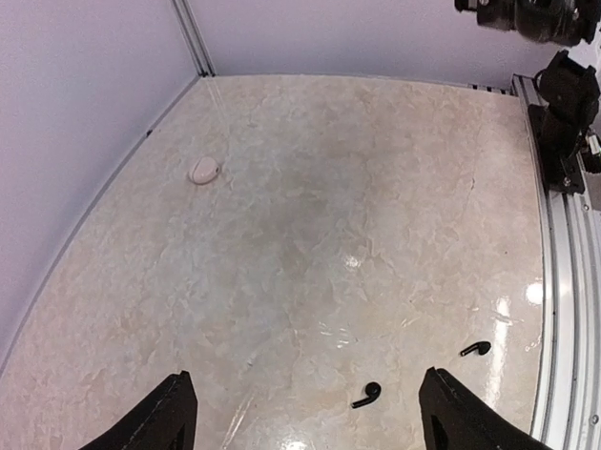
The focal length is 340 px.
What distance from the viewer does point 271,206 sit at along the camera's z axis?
45.4 cm

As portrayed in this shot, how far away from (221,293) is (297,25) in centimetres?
56.9

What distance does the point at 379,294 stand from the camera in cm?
35.3

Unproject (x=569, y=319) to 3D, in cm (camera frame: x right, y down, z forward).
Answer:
(29.6, 10.5, 27.9)

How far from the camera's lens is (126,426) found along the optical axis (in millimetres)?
61

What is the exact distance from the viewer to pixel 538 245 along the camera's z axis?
340 millimetres

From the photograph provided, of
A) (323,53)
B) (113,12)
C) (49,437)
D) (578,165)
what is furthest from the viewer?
(323,53)

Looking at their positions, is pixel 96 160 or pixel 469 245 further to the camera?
pixel 96 160

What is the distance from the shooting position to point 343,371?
0.311 meters

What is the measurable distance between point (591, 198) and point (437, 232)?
0.256 m

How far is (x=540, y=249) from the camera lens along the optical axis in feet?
1.103

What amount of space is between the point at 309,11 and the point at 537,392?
0.732m

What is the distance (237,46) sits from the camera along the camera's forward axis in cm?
72.3

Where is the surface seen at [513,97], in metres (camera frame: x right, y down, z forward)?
(0.393, -0.235, 0.505)

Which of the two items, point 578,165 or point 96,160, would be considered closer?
point 578,165

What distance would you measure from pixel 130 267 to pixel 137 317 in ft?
0.281

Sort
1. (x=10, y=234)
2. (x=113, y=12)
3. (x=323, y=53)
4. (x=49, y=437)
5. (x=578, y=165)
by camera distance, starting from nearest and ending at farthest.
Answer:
1. (x=49, y=437)
2. (x=578, y=165)
3. (x=10, y=234)
4. (x=113, y=12)
5. (x=323, y=53)

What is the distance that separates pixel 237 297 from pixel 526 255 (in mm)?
347

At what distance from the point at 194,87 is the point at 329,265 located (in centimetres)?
57.6

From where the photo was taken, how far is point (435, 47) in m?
0.566

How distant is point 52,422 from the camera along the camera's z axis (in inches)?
12.31

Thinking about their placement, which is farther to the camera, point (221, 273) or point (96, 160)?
point (96, 160)

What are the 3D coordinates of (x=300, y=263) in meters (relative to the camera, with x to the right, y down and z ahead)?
(-0.001, 0.045, 0.393)
